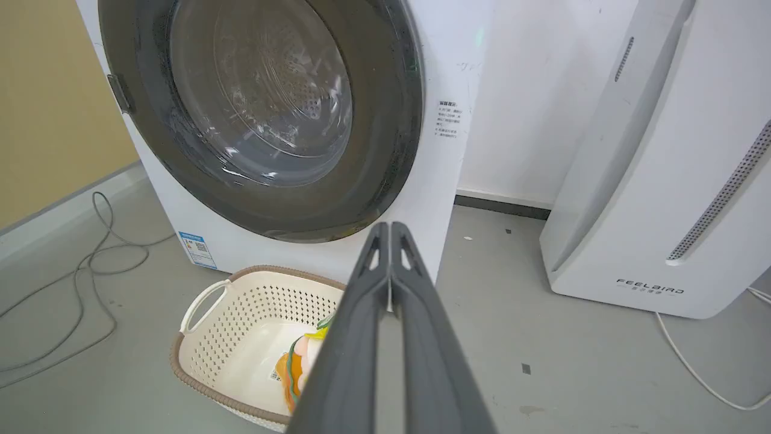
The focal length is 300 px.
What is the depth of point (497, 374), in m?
0.59
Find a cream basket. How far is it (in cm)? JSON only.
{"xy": [240, 307], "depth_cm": 59.3}
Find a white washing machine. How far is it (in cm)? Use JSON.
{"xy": [449, 72], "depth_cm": 35.2}
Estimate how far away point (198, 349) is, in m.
0.50
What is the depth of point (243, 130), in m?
0.53
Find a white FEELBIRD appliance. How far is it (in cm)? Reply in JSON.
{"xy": [663, 180], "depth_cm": 49.8}
